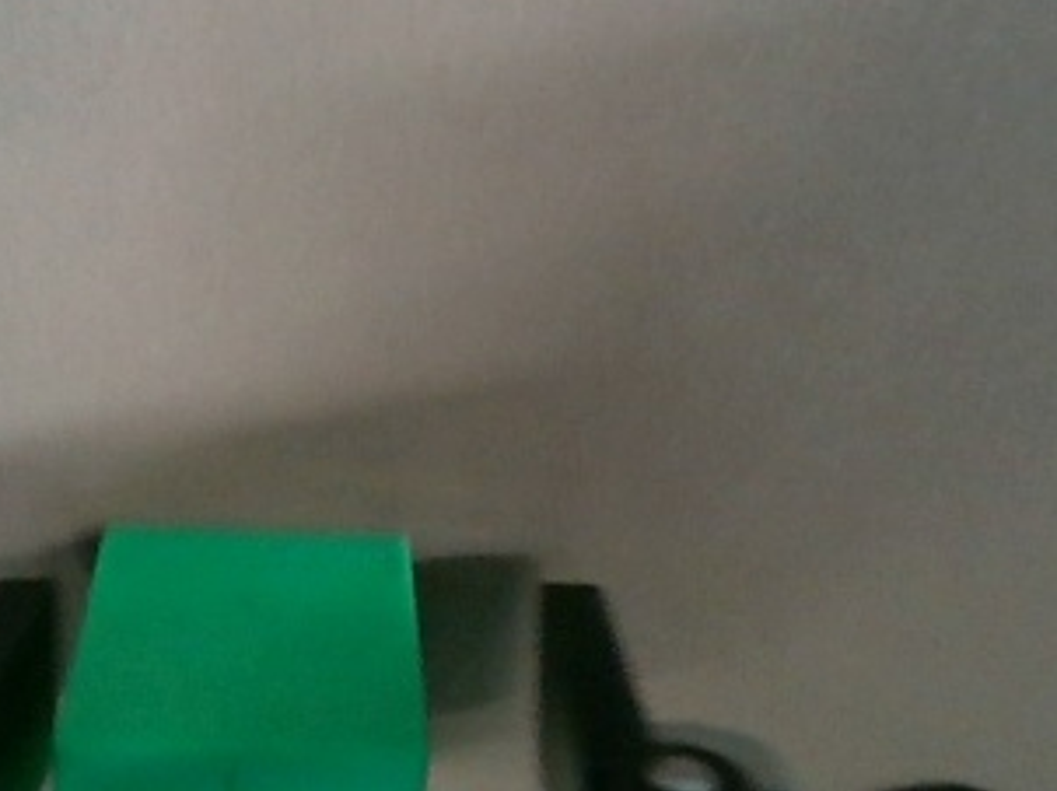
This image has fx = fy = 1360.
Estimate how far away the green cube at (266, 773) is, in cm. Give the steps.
Actual size: about 3.4 cm
Endpoints: (53, 769), (424, 776)
Size in the image = sqrt((424 - 53)^2 + (776 - 769)^2) = 371 px
Distance from the camera = focal length * actual size / size in the image = 1360 * 3.4 / 371 = 12.5 cm
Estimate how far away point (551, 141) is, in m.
0.14
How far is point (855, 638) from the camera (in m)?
0.16
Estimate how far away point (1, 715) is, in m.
0.14
